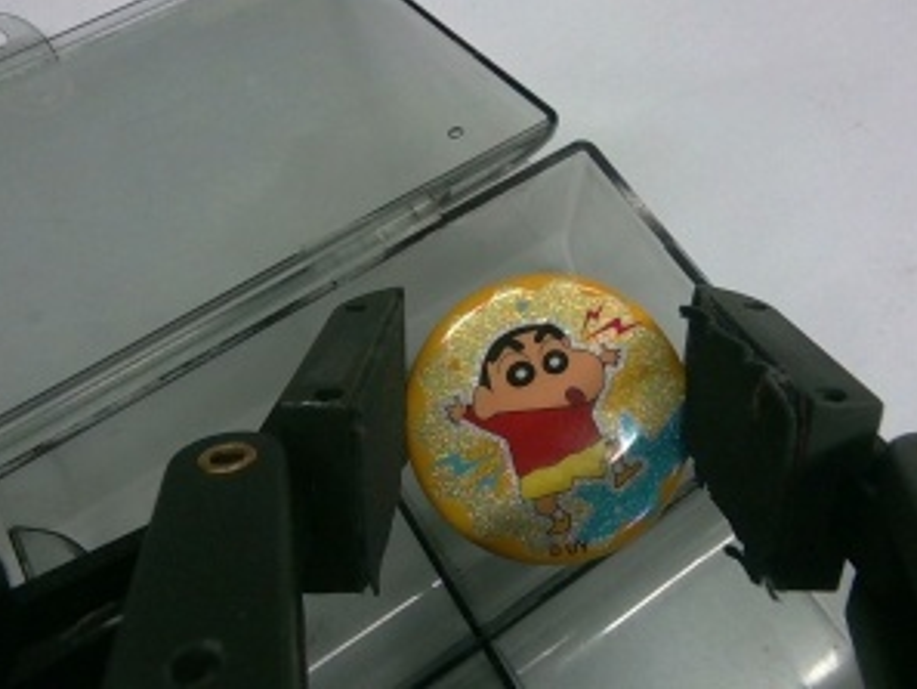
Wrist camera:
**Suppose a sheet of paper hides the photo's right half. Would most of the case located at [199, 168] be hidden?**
no

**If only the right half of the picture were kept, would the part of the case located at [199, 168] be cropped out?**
yes

